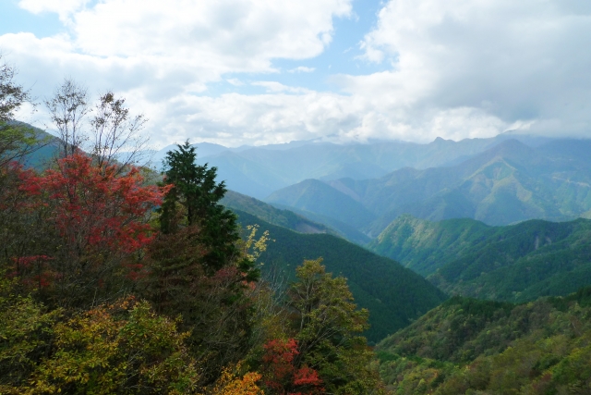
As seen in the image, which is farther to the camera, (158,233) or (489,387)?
(489,387)

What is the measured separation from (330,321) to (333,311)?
2.82 feet

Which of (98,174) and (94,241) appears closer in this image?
(94,241)

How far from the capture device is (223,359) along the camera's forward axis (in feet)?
60.6

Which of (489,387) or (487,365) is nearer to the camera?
(489,387)

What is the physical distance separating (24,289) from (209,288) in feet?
28.2

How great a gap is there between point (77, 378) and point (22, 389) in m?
1.50

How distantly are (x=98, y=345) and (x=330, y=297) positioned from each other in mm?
19448

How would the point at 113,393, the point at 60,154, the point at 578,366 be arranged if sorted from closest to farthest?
the point at 113,393
the point at 60,154
the point at 578,366

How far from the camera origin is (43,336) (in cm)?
1163

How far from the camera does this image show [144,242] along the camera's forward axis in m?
17.9

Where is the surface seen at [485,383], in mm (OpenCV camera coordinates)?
(34967, 34201, 58406)

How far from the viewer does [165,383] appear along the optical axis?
1206 cm

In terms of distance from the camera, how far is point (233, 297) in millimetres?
20266

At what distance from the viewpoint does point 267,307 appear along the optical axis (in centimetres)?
2866

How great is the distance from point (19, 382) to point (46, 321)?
185 cm

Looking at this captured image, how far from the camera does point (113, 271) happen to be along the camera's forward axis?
1670 centimetres

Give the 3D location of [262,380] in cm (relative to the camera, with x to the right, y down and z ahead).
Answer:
(-213, 1186, 2056)

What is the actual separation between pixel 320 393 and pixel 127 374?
16584 mm

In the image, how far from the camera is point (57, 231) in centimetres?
1642

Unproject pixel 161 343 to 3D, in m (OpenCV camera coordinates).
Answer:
(-5.09, 5.53, 12.02)

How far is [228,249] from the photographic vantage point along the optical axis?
74.7ft

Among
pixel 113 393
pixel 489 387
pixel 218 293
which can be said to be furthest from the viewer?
pixel 489 387
